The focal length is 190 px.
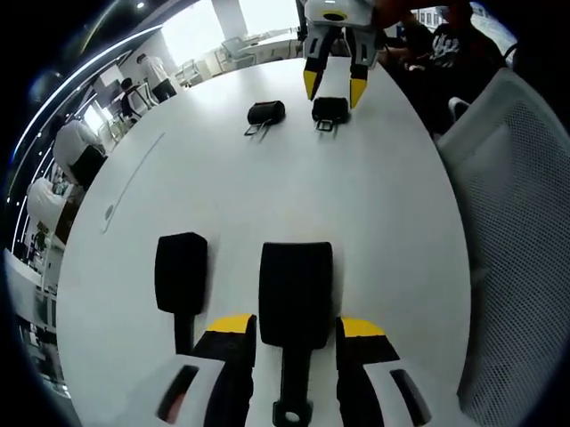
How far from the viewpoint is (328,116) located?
9.19 inches

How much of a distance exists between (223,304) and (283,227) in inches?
3.66

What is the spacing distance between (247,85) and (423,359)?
61.1cm

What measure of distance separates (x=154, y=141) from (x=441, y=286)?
0.609m

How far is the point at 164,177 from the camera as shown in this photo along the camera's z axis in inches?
10.24

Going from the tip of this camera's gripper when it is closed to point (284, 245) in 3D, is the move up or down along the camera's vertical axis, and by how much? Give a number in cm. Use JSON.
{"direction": "up", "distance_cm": 4.5}

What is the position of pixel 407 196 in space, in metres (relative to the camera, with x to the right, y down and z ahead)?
(0.119, -0.032, 0.171)

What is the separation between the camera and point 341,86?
305mm

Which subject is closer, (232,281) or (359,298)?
(359,298)

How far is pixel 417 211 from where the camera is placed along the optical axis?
162mm

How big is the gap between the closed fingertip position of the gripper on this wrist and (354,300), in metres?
0.051

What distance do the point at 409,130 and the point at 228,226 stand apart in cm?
28.2

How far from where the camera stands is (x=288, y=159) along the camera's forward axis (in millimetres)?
219

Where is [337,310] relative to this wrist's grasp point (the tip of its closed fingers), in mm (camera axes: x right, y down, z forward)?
(31, 8, 23)

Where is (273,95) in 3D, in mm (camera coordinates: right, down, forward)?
(-41, -270, 319)

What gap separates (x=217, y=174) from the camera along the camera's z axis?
0.230 metres

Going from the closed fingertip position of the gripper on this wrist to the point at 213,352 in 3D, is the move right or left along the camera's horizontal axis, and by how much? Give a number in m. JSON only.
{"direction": "left", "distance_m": 0.039}

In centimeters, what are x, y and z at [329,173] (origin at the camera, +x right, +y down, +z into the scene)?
(3.9, -5.8, 19.9)

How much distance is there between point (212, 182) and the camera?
0.740 feet

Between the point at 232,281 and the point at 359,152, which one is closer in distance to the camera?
the point at 232,281

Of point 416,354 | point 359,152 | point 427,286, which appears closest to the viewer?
point 416,354

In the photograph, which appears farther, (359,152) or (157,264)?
(359,152)

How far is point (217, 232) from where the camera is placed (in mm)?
189

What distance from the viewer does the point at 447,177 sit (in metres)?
0.172

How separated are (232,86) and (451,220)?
0.587 metres

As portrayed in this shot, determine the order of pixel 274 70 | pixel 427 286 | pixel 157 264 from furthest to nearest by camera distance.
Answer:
pixel 274 70, pixel 157 264, pixel 427 286

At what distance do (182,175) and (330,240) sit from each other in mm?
241
